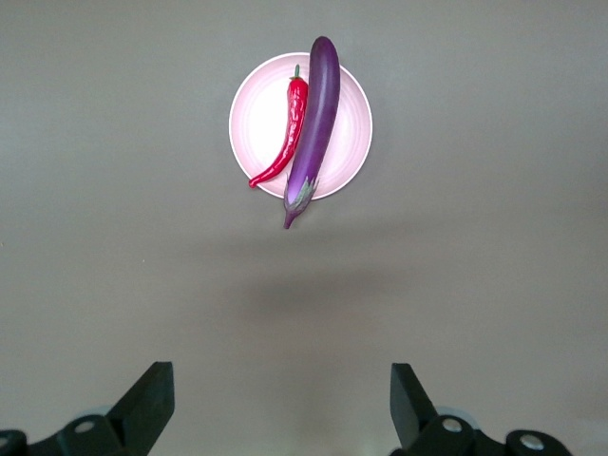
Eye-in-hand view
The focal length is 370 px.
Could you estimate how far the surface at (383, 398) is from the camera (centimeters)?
61.2cm
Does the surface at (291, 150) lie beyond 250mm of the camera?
yes
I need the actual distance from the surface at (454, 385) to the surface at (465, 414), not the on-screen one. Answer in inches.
2.3in
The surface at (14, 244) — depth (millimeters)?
567mm
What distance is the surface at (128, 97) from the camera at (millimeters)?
520mm
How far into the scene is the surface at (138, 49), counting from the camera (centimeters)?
50.7cm
